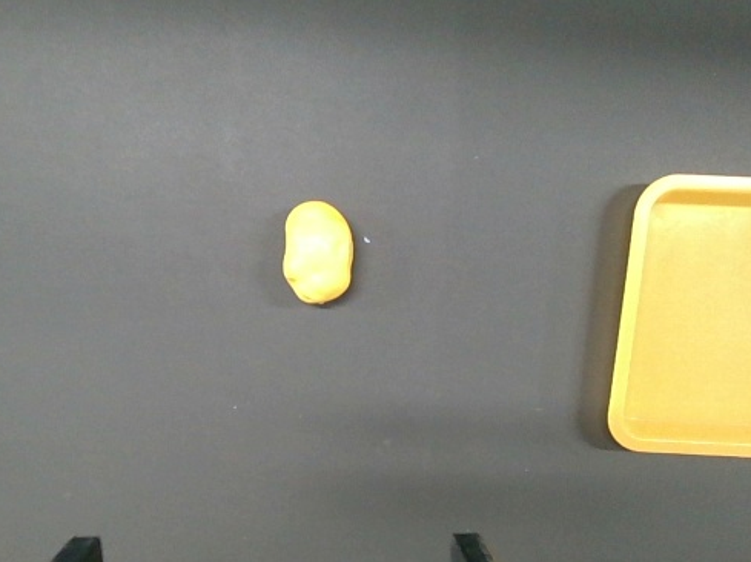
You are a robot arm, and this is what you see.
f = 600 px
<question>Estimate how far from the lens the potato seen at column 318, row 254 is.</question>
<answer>The potato seen at column 318, row 254 lies at roughly 0.535 metres from the camera.</answer>
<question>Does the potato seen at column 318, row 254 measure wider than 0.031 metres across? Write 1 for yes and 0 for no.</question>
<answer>1</answer>
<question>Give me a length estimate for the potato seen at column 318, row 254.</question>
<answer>Tip to tip, the potato seen at column 318, row 254 measures about 0.094 metres.</answer>
